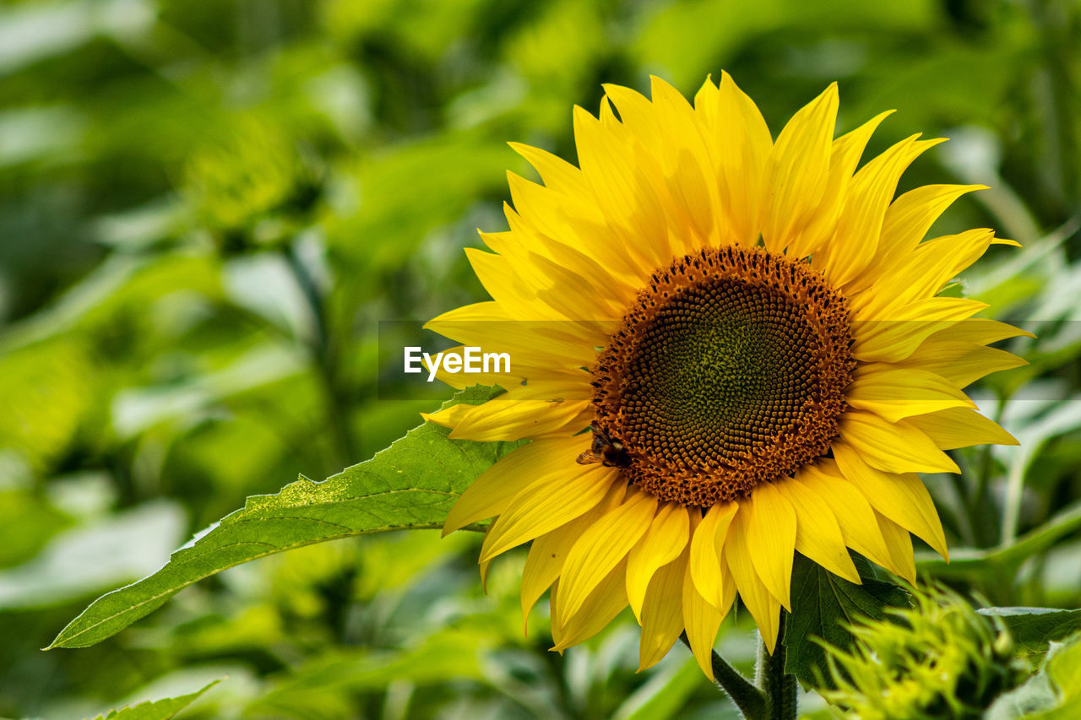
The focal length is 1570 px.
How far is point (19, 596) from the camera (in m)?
0.681
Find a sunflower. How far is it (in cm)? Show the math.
Position in the image: (716, 365)
Edges: (556, 646), (884, 114)
Size in the image = √((884 − 556)² + (646 − 114)²) = 625 px
True size ≈ 17.2 cm
Depth = focal length × true size / size in the image = 1570 × 17.2 / 625 = 43.2 cm
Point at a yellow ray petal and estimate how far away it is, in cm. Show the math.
Position in the image: (741, 161)
Edges: (725, 73), (745, 243)
Size in the image = √((745 − 725)² + (243 − 73)²) = 171 px
True size ≈ 4.7 cm
Depth = focal length × true size / size in the image = 1570 × 4.7 / 171 = 43.2 cm
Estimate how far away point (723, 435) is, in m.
0.447
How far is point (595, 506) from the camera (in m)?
0.433
